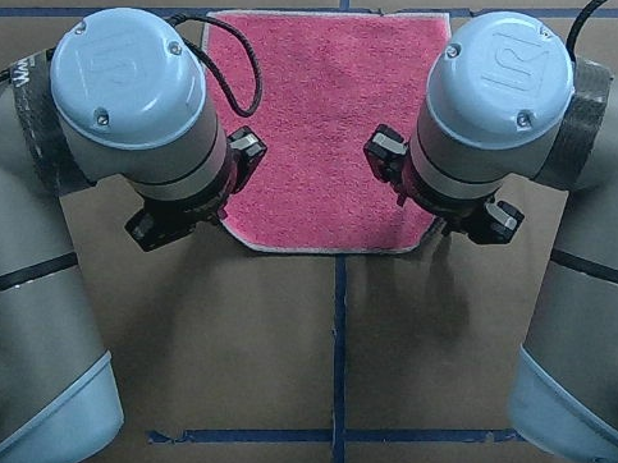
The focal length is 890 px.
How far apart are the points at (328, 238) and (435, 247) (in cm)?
9.8
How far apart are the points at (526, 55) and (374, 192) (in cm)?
36.2
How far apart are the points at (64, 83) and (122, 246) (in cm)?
36.7
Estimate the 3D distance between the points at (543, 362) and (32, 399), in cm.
28.3
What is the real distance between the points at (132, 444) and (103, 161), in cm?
35.5
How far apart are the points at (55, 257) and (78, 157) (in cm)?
5.8
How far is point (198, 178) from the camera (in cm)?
59.0
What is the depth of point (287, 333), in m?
0.787
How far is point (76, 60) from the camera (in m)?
0.478
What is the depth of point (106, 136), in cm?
48.3
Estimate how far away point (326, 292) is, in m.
0.795
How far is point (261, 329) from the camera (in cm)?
78.8
